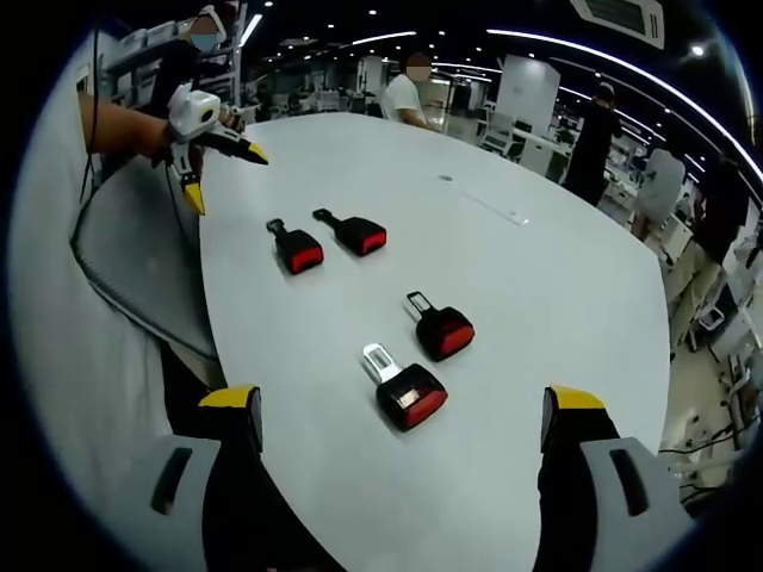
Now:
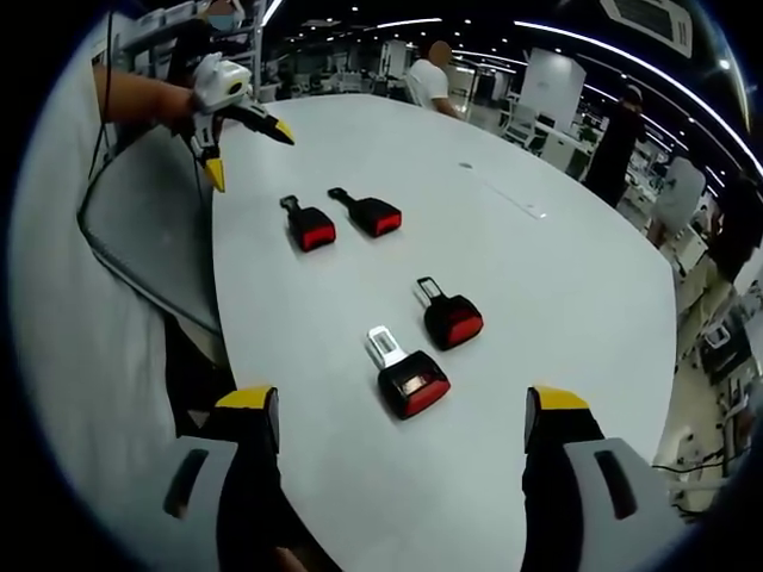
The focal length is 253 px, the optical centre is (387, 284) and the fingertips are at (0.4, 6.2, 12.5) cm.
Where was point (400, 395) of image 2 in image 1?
[399, 408]
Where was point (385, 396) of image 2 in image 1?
[385, 410]
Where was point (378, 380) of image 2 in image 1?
[376, 395]
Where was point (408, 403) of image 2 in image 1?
[407, 415]
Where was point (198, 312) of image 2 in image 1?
[192, 339]
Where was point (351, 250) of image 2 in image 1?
[339, 270]
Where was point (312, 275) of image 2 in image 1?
[303, 297]
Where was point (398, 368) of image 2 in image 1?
[395, 382]
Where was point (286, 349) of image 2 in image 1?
[282, 370]
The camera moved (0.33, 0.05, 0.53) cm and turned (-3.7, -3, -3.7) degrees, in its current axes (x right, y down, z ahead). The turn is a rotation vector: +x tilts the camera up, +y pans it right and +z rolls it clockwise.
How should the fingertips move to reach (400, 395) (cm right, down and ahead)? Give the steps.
Match in image 1: (399, 408)
Lens distortion: small
Without the rotation = (399, 408) rotated by (3.7, 3, 3.7) degrees = (404, 390)
Disparity in y = 390 − 395 = -5 px, too small to triangulate
Depth by eye ≈ 18.9 cm
Right of the camera ≈ 1.0 cm
Down from the camera ≈ 8.9 cm
Offset = (right, down, depth) − fingertips = (1.0, 8.9, 18.9) − (0.4, 6.2, 12.5) = (0.6, 2.7, 6.4) cm
Between the fingers? no
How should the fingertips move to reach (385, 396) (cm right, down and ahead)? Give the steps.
Match in image 1: (385, 410)
Lens distortion: small
Without the rotation = (385, 410) rotated by (3.7, 3, 3.7) degrees = (391, 390)
Disparity in x = 391 − 385 = 6 px, too small to triangulate
Depth by eye ≈ 20.3 cm
Right of the camera ≈ -0.2 cm
Down from the camera ≈ 9.7 cm
Offset = (right, down, depth) − fingertips = (-0.2, 9.7, 20.3) − (0.4, 6.2, 12.5) = (-0.6, 3.5, 7.8) cm
Between the fingers? no
